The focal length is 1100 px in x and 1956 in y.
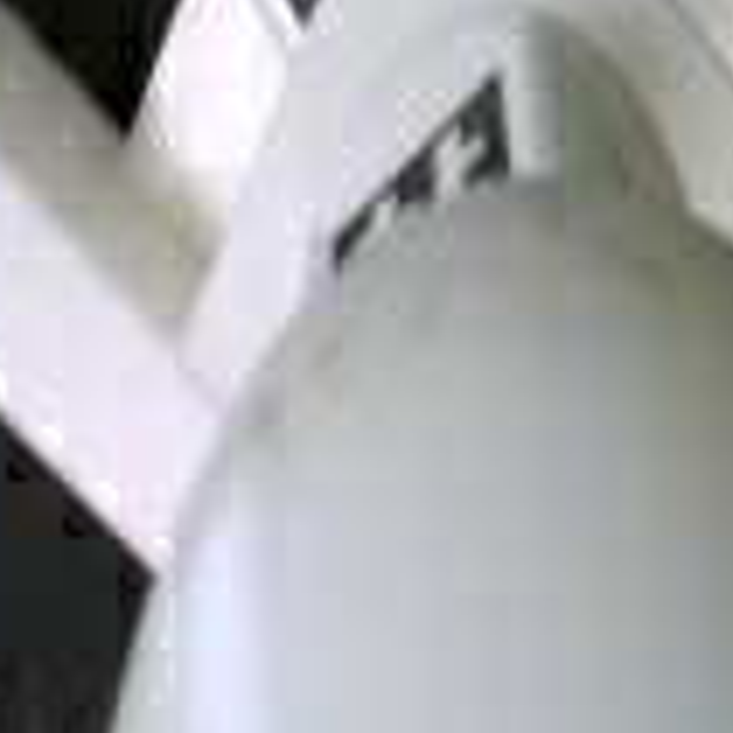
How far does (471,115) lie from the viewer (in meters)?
0.110

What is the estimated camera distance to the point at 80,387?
17.4cm

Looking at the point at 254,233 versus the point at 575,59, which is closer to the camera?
the point at 575,59

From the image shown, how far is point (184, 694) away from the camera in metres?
0.064

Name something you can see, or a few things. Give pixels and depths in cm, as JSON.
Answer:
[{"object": "bulb", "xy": [548, 575], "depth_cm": 5.6}]

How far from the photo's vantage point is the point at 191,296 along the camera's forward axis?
0.597 feet

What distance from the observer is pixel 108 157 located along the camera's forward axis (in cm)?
18.8

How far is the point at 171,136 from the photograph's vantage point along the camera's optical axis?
186 mm

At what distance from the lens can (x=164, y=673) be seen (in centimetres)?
6.7

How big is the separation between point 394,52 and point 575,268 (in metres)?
0.066

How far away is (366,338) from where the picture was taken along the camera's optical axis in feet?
0.214

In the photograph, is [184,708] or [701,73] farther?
[701,73]

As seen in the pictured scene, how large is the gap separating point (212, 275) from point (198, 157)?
1.96 inches

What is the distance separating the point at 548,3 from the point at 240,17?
0.067m

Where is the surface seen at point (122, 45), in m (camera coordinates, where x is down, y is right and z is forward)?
(-0.031, -0.042, 0.193)

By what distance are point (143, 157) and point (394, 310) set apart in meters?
0.131

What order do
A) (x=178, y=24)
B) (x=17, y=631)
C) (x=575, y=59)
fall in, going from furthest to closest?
1. (x=17, y=631)
2. (x=178, y=24)
3. (x=575, y=59)

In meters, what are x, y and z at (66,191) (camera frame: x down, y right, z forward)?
(-0.015, -0.046, 0.174)
